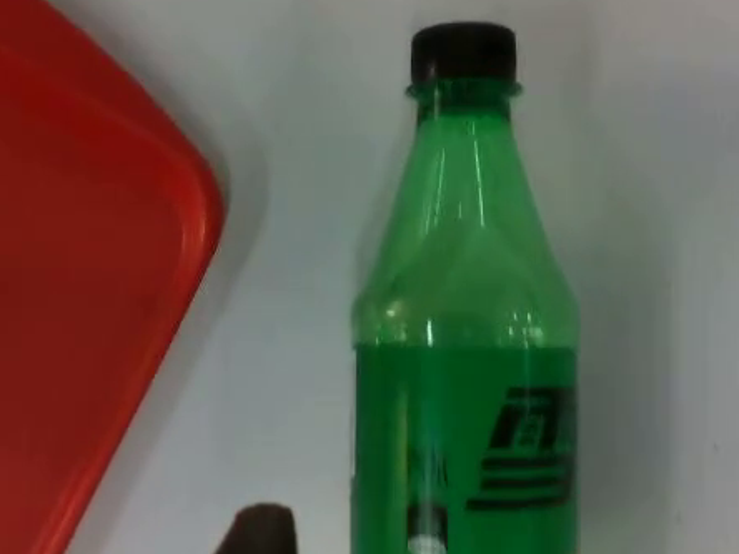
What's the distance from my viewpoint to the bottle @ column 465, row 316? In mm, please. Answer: 244 mm or so.
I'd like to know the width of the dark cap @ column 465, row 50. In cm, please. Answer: The dark cap @ column 465, row 50: about 1.5 cm.
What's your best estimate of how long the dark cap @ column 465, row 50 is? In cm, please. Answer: It comes to about 2.7 cm.
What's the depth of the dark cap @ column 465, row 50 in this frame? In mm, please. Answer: Close to 261 mm.
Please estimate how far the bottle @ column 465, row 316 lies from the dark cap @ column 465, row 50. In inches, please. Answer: Straight line: 2.8 in.
